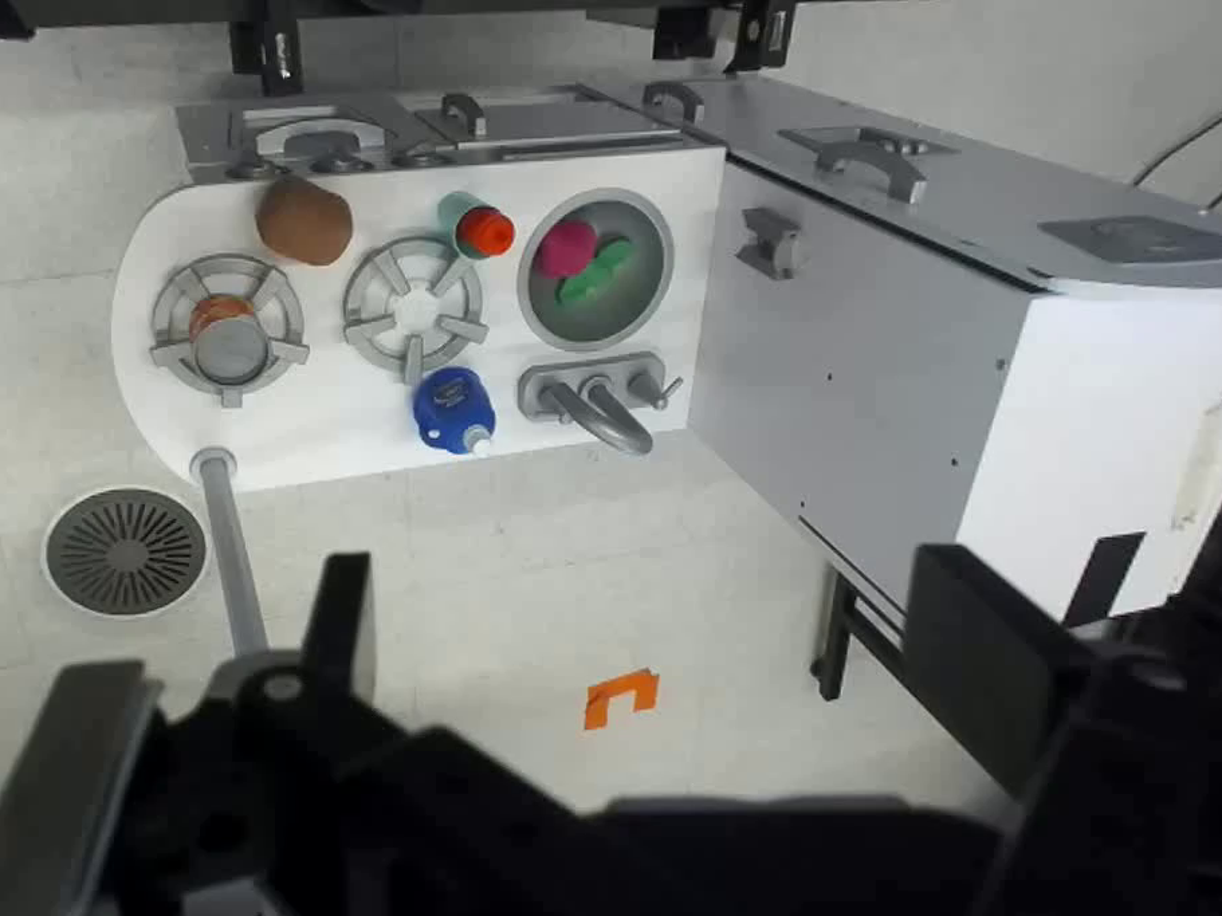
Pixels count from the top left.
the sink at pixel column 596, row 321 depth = 1.003 meters
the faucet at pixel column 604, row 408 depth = 0.994 meters
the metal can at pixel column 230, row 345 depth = 0.826 meters
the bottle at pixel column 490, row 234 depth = 0.871 meters
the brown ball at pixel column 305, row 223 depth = 0.783 meters
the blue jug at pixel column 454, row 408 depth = 0.959 meters
